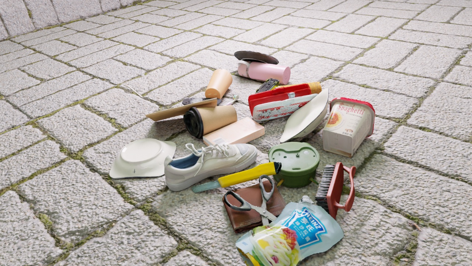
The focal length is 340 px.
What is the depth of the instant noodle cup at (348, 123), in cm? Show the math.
Opposite edges: (356, 99), (341, 155)
Actual size across the view ≈ 14.8 cm
Size in pixels = √((356 − 341)² + (155 − 99)²) = 58 px
Distance = focal length × actual size / size in pixels = 340 × 14.8 / 58 = 86.8 cm
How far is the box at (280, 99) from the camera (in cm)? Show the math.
Opposite edges: (249, 108), (321, 90)
Actual size across the view ≈ 22.3 cm
Size in pixels = √((321 − 249)² + (108 − 90)²) = 74 px
Distance = focal length × actual size / size in pixels = 340 × 22.3 / 74 = 102.5 cm
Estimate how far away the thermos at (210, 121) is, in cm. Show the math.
Opposite edges: (186, 129), (233, 106)
Actual size across the view ≈ 15.2 cm
Size in pixels = √((233 − 186)² + (129 − 106)²) = 52 px
Distance = focal length × actual size / size in pixels = 340 × 15.2 / 52 = 99.4 cm
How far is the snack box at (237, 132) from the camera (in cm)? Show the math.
Opposite edges: (207, 145), (258, 122)
Actual size across the view ≈ 15.7 cm
Size in pixels = √((258 − 207)² + (145 − 122)²) = 56 px
Distance = focal length × actual size / size in pixels = 340 × 15.7 / 56 = 95.3 cm
